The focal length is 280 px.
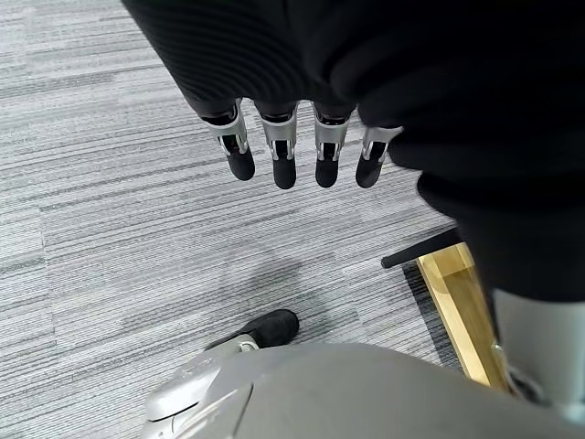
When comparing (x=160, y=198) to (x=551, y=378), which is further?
(x=160, y=198)

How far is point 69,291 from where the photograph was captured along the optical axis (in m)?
0.49

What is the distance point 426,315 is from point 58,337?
0.67m

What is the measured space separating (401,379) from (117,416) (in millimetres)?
568

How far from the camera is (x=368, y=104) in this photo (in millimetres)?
63

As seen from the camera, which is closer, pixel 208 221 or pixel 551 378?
pixel 551 378

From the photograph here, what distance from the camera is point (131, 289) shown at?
20.07 inches

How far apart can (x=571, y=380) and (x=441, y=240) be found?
1.164ft

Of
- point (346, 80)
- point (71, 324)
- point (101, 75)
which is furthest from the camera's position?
point (101, 75)

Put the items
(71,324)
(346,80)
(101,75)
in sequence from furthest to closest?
(101,75) > (71,324) > (346,80)

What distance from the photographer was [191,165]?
577 millimetres

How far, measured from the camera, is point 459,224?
65 millimetres

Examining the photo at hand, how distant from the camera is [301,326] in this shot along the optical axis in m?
0.54

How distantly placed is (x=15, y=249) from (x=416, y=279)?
74.5 cm

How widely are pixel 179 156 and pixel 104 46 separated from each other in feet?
0.97

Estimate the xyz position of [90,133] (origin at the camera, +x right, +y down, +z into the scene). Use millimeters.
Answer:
(-404, -198, 558)

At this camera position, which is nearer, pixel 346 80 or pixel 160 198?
pixel 346 80

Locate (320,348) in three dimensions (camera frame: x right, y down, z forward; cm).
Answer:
(0.8, 4.3, 10.8)

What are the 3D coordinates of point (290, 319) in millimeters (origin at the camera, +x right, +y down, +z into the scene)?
(-16, 154, 525)

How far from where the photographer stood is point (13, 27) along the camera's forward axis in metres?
0.58

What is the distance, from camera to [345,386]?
0.253ft

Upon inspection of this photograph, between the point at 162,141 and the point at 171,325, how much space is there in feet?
1.18

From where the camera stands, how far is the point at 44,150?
537 millimetres
